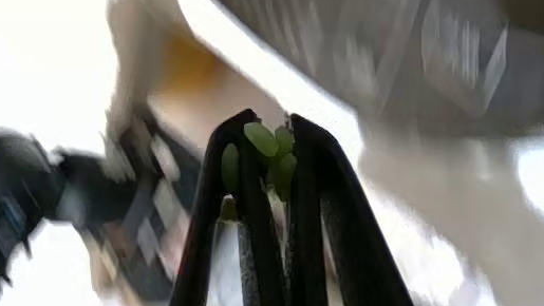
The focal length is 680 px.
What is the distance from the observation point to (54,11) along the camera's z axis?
2.810 ft

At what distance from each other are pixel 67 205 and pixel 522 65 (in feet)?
1.637

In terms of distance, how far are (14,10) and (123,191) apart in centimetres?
49.0

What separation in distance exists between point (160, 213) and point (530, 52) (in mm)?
511

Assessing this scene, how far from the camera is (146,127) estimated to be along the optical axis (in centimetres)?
67.6

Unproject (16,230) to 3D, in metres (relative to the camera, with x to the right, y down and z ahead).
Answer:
(-0.216, 0.064, 0.557)

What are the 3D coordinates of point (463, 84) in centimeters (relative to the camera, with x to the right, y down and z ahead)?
(4.6, -1.7, 17.5)

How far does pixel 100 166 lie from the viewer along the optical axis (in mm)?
618

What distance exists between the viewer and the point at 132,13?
688mm

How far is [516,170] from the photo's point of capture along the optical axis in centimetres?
38.2

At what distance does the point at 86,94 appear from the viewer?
31.85 inches

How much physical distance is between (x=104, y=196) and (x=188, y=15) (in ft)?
0.599

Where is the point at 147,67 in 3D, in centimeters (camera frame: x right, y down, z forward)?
(-13.3, -9.1, 70.8)

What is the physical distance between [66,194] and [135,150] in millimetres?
90

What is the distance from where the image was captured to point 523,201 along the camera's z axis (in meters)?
0.383

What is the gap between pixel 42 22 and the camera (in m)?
0.897

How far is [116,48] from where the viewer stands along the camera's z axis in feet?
2.394
